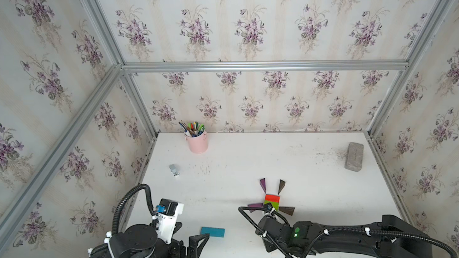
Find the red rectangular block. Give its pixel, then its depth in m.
(269, 197), 0.961 m
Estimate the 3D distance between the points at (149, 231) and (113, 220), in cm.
6.6
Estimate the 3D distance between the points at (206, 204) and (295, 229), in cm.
46.9
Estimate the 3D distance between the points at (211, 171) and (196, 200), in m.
0.158
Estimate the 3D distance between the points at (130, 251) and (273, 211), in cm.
43.6
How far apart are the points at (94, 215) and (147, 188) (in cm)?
55.3
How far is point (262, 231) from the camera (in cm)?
62.3
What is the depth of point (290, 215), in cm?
92.4
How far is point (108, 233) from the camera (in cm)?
39.9
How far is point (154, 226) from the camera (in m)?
0.471
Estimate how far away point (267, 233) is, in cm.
62.6
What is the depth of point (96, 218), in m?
0.829
